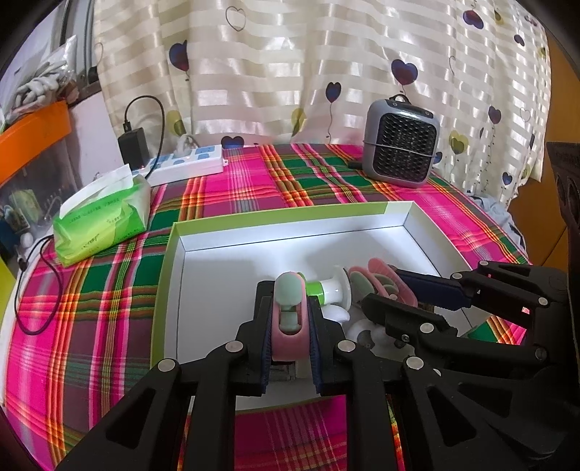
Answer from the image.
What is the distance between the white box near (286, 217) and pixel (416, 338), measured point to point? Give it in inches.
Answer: 5.6
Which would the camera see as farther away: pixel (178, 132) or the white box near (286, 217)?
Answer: pixel (178, 132)
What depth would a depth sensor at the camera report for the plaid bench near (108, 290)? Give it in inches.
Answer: 6.1
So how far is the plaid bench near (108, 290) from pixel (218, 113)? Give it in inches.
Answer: 13.4
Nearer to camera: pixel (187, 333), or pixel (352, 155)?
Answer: pixel (187, 333)
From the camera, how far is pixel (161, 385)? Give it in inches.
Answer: 2.1
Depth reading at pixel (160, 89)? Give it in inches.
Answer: 10.4
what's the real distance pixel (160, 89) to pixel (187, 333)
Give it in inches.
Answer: 15.2
